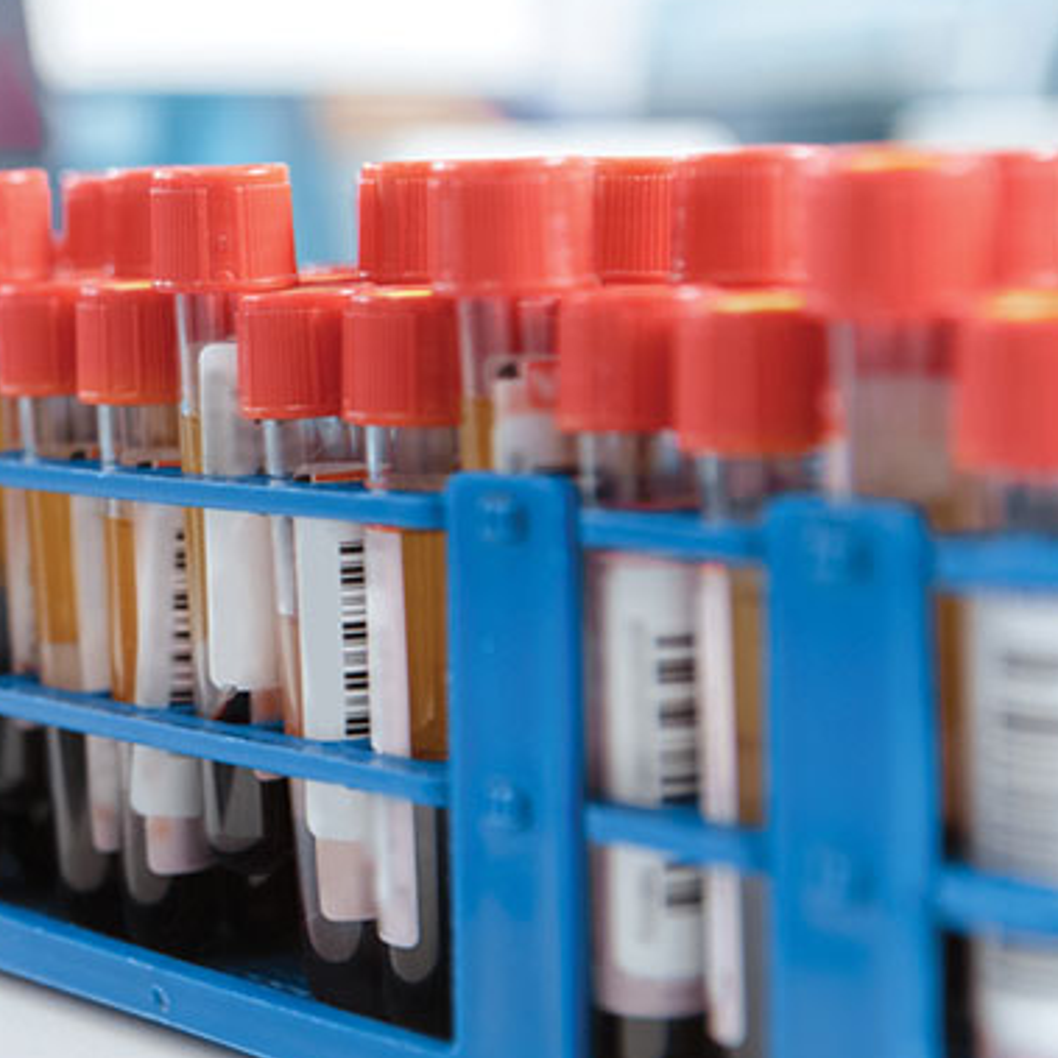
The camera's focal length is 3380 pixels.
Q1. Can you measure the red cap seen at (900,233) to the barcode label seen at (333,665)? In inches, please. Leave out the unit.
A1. 3.9

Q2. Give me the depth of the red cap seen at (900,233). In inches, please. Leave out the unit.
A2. 14.6

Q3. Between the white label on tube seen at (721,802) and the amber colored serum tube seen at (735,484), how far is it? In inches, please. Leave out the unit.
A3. 1.5

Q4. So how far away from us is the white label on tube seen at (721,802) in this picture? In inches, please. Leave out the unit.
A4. 15.4

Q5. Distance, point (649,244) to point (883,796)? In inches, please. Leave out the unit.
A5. 3.9

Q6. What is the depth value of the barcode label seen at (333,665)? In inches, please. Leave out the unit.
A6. 17.0

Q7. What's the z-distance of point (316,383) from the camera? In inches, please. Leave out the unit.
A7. 17.2

